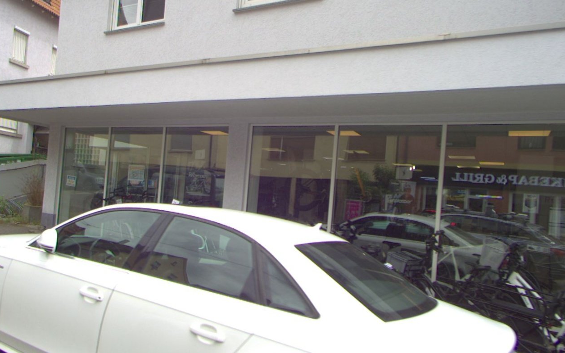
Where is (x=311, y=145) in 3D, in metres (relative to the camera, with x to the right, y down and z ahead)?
(0.69, -0.76, 11.49)

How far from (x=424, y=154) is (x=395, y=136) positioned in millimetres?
2919

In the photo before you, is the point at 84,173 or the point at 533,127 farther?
the point at 84,173

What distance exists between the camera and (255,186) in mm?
7483

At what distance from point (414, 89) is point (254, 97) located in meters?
1.87

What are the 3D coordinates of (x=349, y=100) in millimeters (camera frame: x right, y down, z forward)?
(766, -858, 5362)

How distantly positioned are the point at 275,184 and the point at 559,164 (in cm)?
1202

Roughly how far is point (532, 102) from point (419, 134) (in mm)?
3584

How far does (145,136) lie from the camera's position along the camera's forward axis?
11595mm

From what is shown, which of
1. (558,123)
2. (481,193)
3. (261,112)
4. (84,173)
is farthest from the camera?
(481,193)

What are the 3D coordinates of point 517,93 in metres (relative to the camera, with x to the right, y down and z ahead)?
(2.28, -0.78, 4.71)

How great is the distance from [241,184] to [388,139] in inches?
146

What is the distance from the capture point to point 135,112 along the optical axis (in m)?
7.34

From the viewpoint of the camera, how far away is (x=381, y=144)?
10.4 metres

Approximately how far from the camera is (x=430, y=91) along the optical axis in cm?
475

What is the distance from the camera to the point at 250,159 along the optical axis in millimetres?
7279

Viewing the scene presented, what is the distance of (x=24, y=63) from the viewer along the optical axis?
18.7 m

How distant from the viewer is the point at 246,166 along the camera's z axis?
7.26 meters

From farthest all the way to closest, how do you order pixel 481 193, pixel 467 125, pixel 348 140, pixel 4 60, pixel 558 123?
pixel 481 193, pixel 4 60, pixel 348 140, pixel 467 125, pixel 558 123

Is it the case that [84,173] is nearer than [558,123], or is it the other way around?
[558,123]

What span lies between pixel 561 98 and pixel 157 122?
6.02 metres

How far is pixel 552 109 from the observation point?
5.37m
